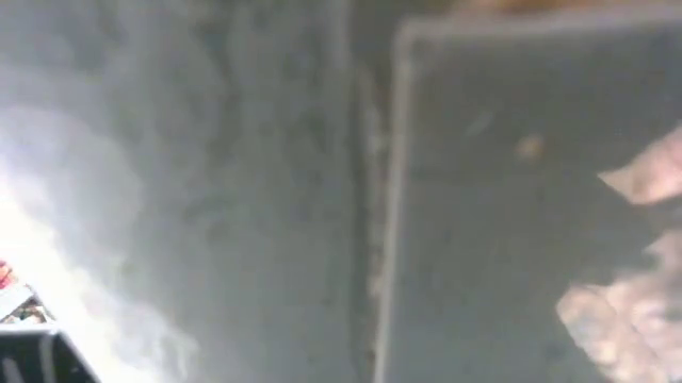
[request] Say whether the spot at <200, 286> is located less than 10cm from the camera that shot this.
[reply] yep
